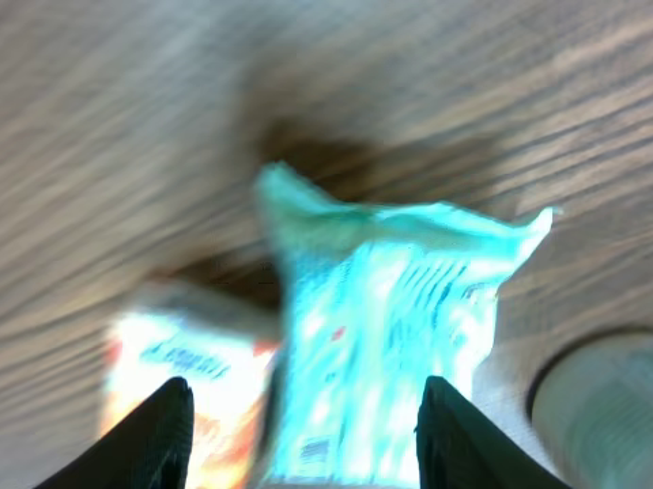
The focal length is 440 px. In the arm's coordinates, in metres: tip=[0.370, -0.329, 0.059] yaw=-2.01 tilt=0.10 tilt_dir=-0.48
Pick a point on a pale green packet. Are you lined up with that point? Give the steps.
Pale green packet: at (397, 269)
Spot straight below the gripper: (294, 317)
Offset right in the image ≈ 0.029 m
Offset up in the image ≈ 0.016 m
Image right, in the arm's axes = (cos(yaw), sin(yaw)) = (cos(-2.01), sin(-2.01)) = (-0.425, -0.905)
Image up, in the arm's axes = (-sin(yaw), cos(yaw)) = (0.905, -0.425)
Move = offset right × image right + offset up × image up = 0.029 × (-0.425, -0.905) + 0.016 × (0.905, -0.425) = (0.002, -0.033) m
New position = tip + move = (0.370, -0.329) + (0.002, -0.033) = (0.372, -0.362) m
Length of the move = √(0.002² + (-0.033)²) = 0.033 m
Lined up (within 0.02 m)? 0.033 ≥ 0.02, so no
